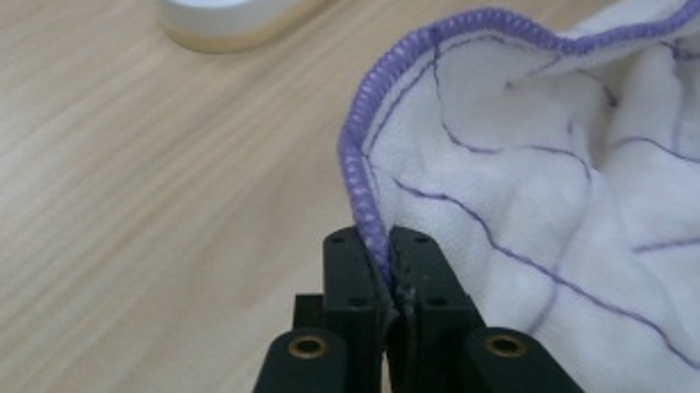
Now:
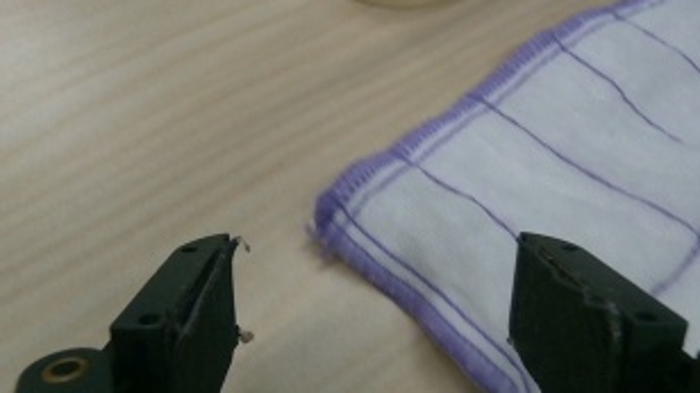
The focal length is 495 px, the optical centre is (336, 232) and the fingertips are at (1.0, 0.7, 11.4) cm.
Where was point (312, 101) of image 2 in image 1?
[173, 153]
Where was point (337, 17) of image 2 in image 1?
[186, 71]
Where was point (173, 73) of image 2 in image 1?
[51, 154]
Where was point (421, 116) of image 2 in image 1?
[270, 146]
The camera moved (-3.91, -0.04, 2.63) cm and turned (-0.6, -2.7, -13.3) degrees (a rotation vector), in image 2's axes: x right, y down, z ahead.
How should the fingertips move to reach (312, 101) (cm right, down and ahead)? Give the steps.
Match in image 1: (173, 153)
Lens distortion: small
With the camera's turn undone = (173, 153) rotated by (0.6, 2.7, 13.3) degrees = (221, 116)
Parallax in x = 221 - 312 = -91 px
Pixels from centre = 221 - 336 = -115 px
Depth = (focal length * move right - pixels from centre * move ahead) / parallax = (495 * (-3.91) - (-115) * 2.63) / (-91) = (-1935.45 - (-302.45)) / (-91) = -1633 / (-91) = 17.9 cm
Right of the camera = (x - centre x) * depth / focal length = (312 - 336) * 17.9 / 495 = -0.9 cm
Down from the camera = (y - centre y) * depth / focal length = (101 - 232) * 17.9 / 495 = -4.7 cm
Offset = (right, down, depth) - fingertips = (-0.9, -4.7, 17.9) - (1.0, 0.7, 11.4) = (-1.9, -5.4, 6.5) cm
Between the fingers? no
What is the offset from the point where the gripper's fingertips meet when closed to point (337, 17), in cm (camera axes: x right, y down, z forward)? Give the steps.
Match in image 1: (186, 71)
Lens distortion: small
With the camera's turn undone = (186, 71) rotated by (0.6, 2.7, 13.3) degrees = (252, 40)
Parallax in x = 252 - 337 = -85 px
Pixels from centre = 252 - 336 = -84 px
Depth = (focal length * move right - pixels from centre * move ahead) / parallax = (495 * (-3.91) - (-84) * 2.63) / (-85) = (-1935.45 - (-220.92)) / (-85) = -1714.53 / (-85) = 20.2 cm
Right of the camera = (x - centre x) * depth / focal length = (337 - 336) * 20.2 / 495 = 0.0 cm
Down from the camera = (y - centre y) * depth / focal length = (17 - 232) * 20.2 / 495 = -8.8 cm
Offset = (right, down, depth) - fingertips = (0.0, -8.8, 20.2) - (1.0, 0.7, 11.4) = (-1.0, -9.5, 8.8) cm
Between the fingers? no
